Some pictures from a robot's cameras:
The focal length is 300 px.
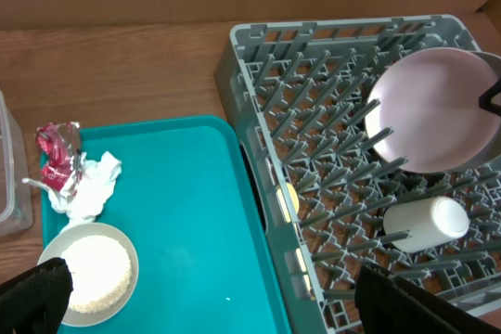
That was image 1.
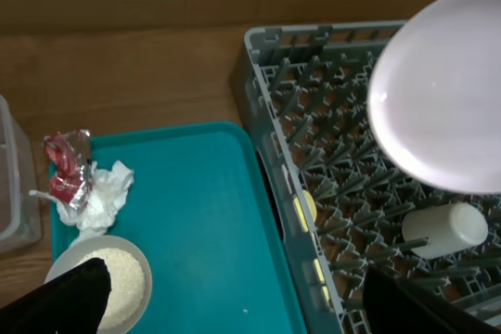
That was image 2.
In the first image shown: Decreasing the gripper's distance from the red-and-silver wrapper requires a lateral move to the left.
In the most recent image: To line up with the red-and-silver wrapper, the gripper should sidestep left.
